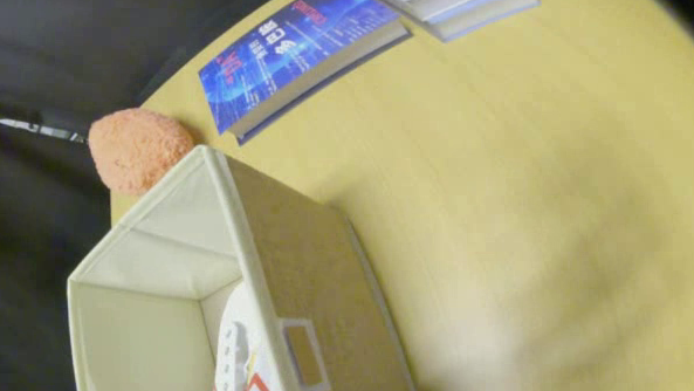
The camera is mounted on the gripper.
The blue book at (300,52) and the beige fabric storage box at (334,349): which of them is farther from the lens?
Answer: blue book
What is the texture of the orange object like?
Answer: Fuzzy and bumpy
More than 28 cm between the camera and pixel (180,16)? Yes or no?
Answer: yes
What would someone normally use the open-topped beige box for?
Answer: It is normally used for storing and organising things.
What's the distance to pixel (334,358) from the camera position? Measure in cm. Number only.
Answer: 17.5
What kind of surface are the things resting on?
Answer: A light wooden table
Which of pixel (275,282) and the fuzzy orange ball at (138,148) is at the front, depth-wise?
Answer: pixel (275,282)
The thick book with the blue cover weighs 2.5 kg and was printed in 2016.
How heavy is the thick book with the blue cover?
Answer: The thick book with the blue cover weighs 2.5 kg.
